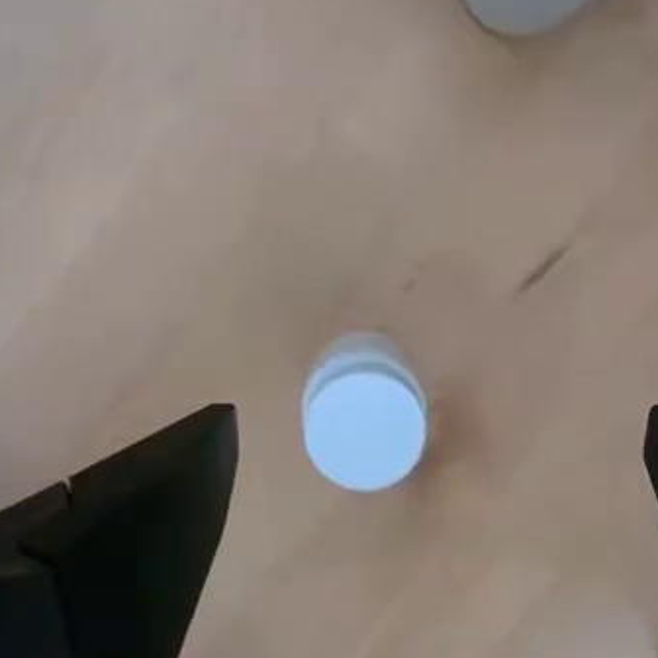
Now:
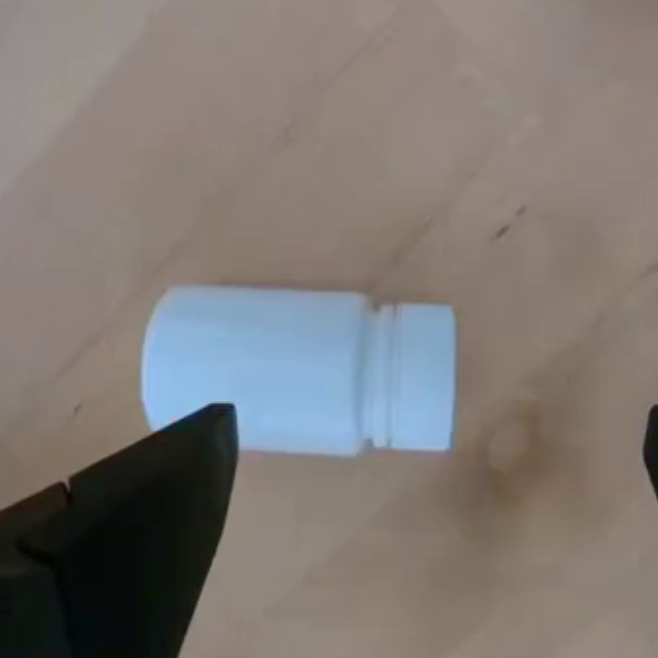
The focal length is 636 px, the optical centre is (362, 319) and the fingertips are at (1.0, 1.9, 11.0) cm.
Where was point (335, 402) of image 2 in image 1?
[311, 416]
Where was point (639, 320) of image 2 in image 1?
[507, 331]
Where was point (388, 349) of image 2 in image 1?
[341, 375]
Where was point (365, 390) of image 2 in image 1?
[329, 406]
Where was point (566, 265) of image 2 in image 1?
[456, 299]
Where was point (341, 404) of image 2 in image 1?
[315, 417]
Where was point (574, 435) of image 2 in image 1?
[476, 421]
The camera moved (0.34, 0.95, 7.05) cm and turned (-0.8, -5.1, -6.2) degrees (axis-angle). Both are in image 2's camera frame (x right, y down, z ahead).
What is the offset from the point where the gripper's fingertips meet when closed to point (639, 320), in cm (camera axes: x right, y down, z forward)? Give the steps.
Match in image 1: (507, 331)
Lens distortion: small
Corrected for the turn = (507, 331) rotated by (0.8, 5.1, 6.2) degrees = (566, 341)
Disparity in x = 566 - 639 = -73 px
Pixels from centre = 566 - 362 = 204 px
Depth = (focal length * move right - pixels from centre * move ahead) / disparity = (636 * 0.34 - 204 * 7.05) / (-73) = (216.24 - 1438.2) / (-73) = -1221.96 / (-73) = 16.7 cm
Right of the camera = (x - centre x) * depth / focal length = (639 - 362) * 16.7 / 636 = 7.3 cm
Down from the camera = (y - centre y) * depth / focal length = (320 - 319) * 16.7 / 636 = 0.0 cm
From the fingertips = (right, down, depth) - fingertips = (7.3, 0.0, 16.7) - (1.0, 1.9, 11.0) = (6.3, -1.9, 5.7) cm
Between the fingers? no
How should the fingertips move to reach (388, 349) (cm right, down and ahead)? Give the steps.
Match in image 1: (341, 375)
Lens distortion: small
Corrected for the turn = (341, 375) rotated by (0.8, 5.1, 6.2) degrees = (392, 367)
Disparity in y = 367 - 349 = 18 px
Pixels from centre = 367 - 319 = 48 px
Depth = (focal length * move down - pixels from centre * move ahead) / disparity = (636 * 0.95 - 48 * 7.05) / 18 = (604.2 - 338.4) / 18 = 265.8 / 18 = 14.8 cm
Right of the camera = (x - centre x) * depth / focal length = (388 - 362) * 14.8 / 636 = 0.6 cm
Down from the camera = (y - centre y) * depth / focal length = (349 - 319) * 14.8 / 636 = 0.7 cm
From the fingertips = (right, down, depth) - fingertips = (0.6, 0.7, 14.8) - (1.0, 1.9, 11.0) = (-0.4, -1.2, 3.8) cm
Between the fingers? no
